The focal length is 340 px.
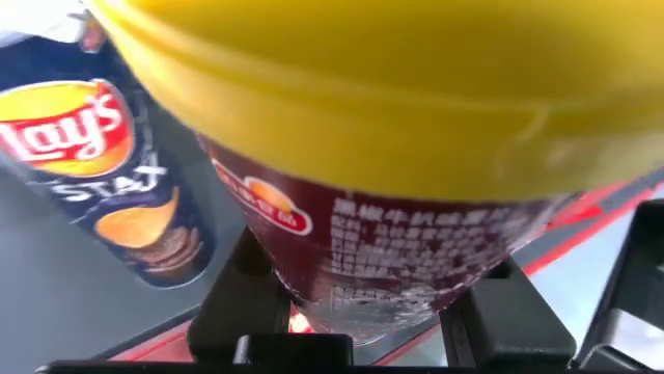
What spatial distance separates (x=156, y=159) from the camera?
6.29 inches

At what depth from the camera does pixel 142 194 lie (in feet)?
0.541

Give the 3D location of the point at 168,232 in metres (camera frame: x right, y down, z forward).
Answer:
(-0.094, 0.024, 0.195)

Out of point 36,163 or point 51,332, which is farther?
point 51,332

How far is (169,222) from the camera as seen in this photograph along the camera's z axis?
19.0 cm

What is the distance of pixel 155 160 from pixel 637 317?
0.496 meters

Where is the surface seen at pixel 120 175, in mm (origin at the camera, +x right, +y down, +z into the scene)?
(-95, -7, 151)

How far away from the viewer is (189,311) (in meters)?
0.247

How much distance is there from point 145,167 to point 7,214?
221 mm

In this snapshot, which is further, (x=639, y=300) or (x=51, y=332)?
(x=639, y=300)

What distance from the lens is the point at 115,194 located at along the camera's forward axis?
0.523 feet

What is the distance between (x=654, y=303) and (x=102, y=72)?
537mm

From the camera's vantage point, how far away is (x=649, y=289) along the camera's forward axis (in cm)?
38.3

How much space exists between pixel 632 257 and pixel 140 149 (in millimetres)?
523

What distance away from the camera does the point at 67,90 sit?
4.69 inches

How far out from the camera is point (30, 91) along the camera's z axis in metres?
0.115

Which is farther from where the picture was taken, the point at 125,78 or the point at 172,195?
the point at 172,195

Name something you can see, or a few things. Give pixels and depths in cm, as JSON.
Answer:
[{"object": "blue can", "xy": [114, 177], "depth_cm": 15.0}]
